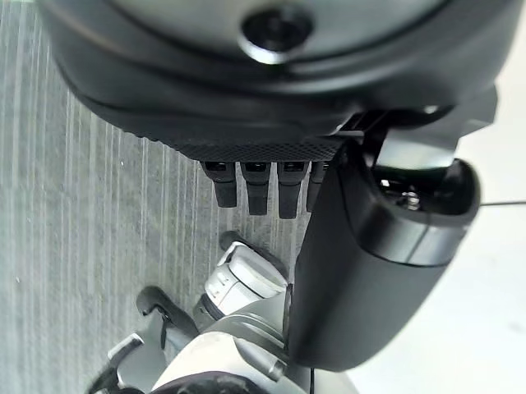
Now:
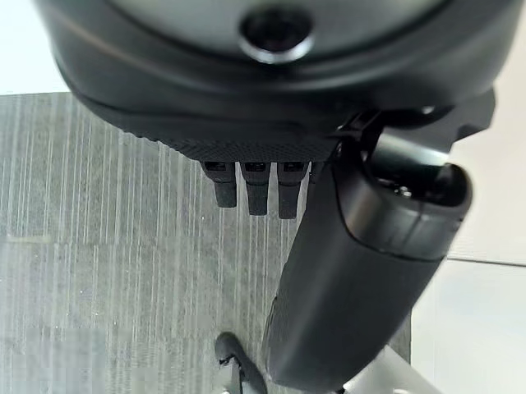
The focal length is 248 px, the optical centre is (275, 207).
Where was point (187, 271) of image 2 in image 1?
[105, 223]
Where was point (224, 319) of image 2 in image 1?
[149, 274]
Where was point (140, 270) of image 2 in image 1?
[45, 221]
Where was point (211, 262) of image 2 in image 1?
[133, 214]
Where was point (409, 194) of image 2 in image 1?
on the gripper
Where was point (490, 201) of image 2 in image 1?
hidden
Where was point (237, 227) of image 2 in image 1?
[163, 177]
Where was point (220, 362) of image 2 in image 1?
[144, 314]
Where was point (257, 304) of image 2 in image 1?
[185, 258]
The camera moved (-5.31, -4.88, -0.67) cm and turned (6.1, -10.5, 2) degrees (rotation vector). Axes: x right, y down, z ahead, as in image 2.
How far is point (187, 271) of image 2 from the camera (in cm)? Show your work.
In image 1: (105, 223)
Lens distortion: small
Corrected for the turn = (105, 223) rotated by (-6.1, 10.5, -2) degrees = (164, 252)
Disparity in x = 164 - 187 = -23 px
Pixels from centre = 164 - 275 = -111 px
Depth = (focal length × move right - pixels from centre × move ahead) / disparity = (248 × (-5.31) - (-111) × (-0.67)) / (-23) = (-1316.88 - 74.37) / (-23) = -1391.25 / (-23) = 60.5 cm
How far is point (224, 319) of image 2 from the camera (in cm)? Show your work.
In image 1: (149, 274)
Lens distortion: small
Corrected for the turn = (149, 274) rotated by (-6.1, 10.5, -2) degrees = (201, 301)
Disparity in x = 201 - 224 = -23 px
Pixels from centre = 201 - 275 = -74 px
Depth = (focal length × move right - pixels from centre × move ahead) / disparity = (248 × (-5.31) - (-74) × (-0.67)) / (-23) = (-1316.88 - 49.58) / (-23) = -1366.46 / (-23) = 59.4 cm
